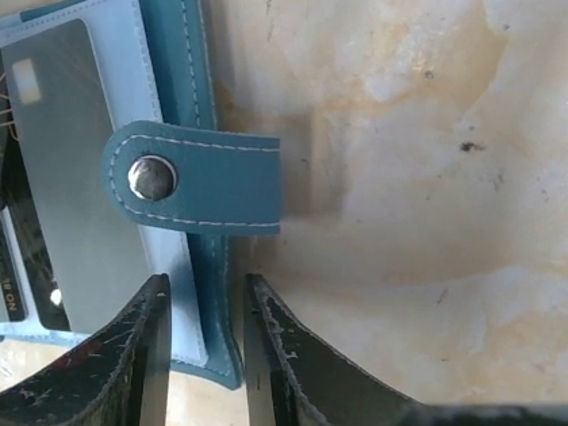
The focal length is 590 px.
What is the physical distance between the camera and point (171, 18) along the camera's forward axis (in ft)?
0.441

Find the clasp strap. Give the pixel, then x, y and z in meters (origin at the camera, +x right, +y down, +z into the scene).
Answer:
(191,176), at (-0.020, -0.008, 0.126)

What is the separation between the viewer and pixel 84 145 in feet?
0.489

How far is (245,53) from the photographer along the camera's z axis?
5.41 inches

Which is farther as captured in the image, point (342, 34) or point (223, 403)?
point (223, 403)

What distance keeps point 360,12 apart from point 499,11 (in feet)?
0.089

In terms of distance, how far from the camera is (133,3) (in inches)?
5.24

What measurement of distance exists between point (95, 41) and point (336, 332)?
0.093 metres

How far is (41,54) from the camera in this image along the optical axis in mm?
147

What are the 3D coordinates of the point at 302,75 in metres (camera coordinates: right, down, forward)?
(0.004, -0.031, 0.134)

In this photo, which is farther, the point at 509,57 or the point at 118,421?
the point at 509,57

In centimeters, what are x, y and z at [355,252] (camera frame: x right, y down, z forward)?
(1.6, 0.9, 14.1)

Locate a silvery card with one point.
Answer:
(75, 146)

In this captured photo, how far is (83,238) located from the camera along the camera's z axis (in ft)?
0.518

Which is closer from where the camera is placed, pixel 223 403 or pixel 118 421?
pixel 118 421

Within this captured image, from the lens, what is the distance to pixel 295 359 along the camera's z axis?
91 mm

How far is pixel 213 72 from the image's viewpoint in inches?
5.58

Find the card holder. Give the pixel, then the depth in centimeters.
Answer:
[175,45], 13.5 centimeters

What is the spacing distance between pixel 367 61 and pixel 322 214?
0.037 meters

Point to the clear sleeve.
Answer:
(126, 38)
